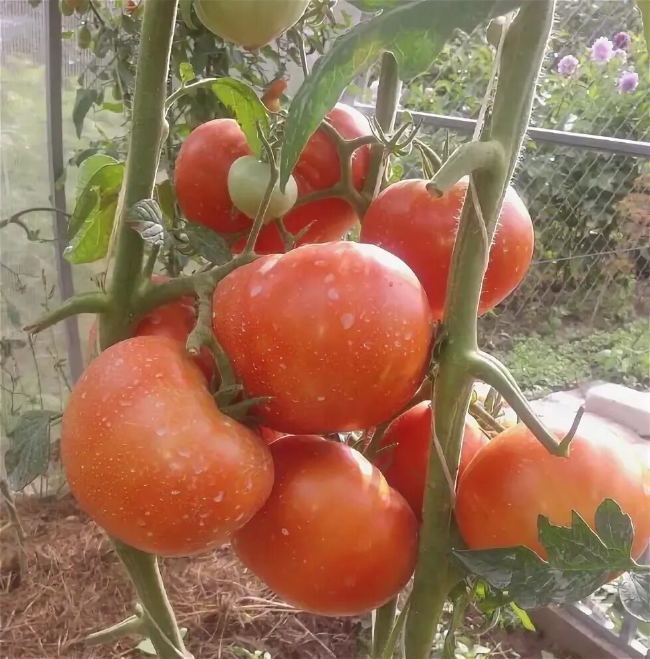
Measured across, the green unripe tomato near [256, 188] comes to 33 millimetres.
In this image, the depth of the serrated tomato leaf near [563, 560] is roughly 387 millimetres.
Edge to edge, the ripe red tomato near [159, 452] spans 88 millimetres.
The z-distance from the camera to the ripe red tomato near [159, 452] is 379 millimetres.
